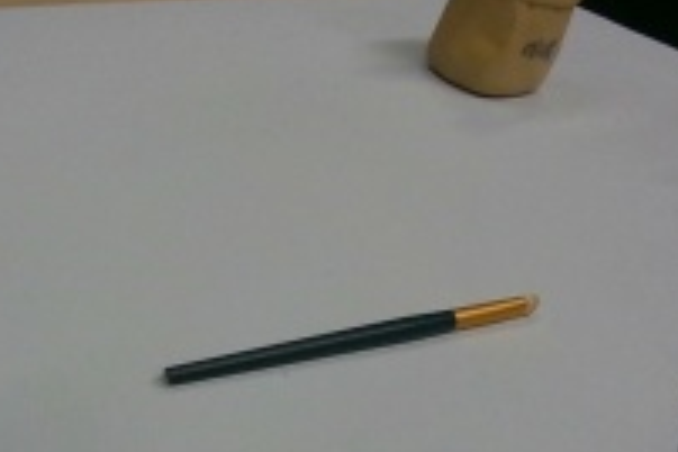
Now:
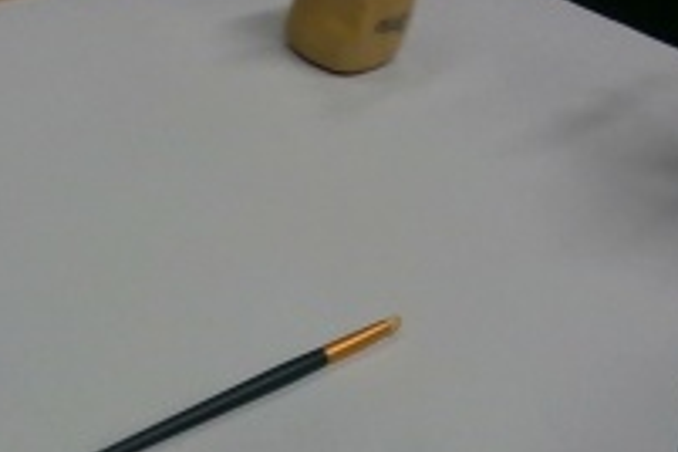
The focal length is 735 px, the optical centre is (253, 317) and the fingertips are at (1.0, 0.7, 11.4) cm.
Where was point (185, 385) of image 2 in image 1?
[297, 324]
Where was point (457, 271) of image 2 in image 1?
[600, 272]
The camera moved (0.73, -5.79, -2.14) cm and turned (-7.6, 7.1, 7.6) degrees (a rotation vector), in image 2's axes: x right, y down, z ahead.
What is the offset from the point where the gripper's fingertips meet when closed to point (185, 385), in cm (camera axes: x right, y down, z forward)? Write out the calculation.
Match in image 1: (297, 324)
Lens distortion: small
Corrected for the turn = (297, 324) rotated by (7.6, -7.1, -7.6) degrees = (200, 226)
Parallax in y = 226 - 385 = -159 px
Pixels from centre = 226 - 317 = -91 px
Depth = (focal length × move down - pixels from centre × move ahead) / parallax = (735 × (-5.79) - (-91) × (-2.14)) / (-159) = (-4255.65 - 194.74) / (-159) = -4450.39 / (-159) = 28.0 cm
Right of the camera = (x - centre x) × depth / focal length = (185 - 253) × 28.0 / 735 = -2.6 cm
Down from the camera = (y - centre y) × depth / focal length = (385 - 317) × 28.0 / 735 = 2.6 cm
Offset = (right, down, depth) - fingertips = (-2.6, 2.6, 28.0) - (1.0, 0.7, 11.4) = (-3.6, 1.9, 16.6) cm
Between the fingers? no
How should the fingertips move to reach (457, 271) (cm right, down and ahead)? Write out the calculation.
Match in image 1: (600, 272)
Lens distortion: small
Corrected for the turn = (600, 272) rotated by (7.6, -7.1, -7.6) degrees = (485, 139)
Parallax in y = 139 - 271 = -132 px
Pixels from centre = 139 - 317 = -178 px
Depth = (focal length × move down - pixels from centre × move ahead) / parallax = (735 × (-5.79) - (-178) × (-2.14)) / (-132) = (-4255.65 - 380.92) / (-132) = -4636.57 / (-132) = 35.1 cm
Right of the camera = (x - centre x) × depth / focal length = (457 - 253) × 35.1 / 735 = 9.7 cm
Down from the camera = (y - centre y) × depth / focal length = (271 - 317) × 35.1 / 735 = -2.2 cm
Offset = (right, down, depth) - fingertips = (9.7, -2.2, 35.1) - (1.0, 0.7, 11.4) = (8.7, -2.9, 23.7) cm
Between the fingers? no
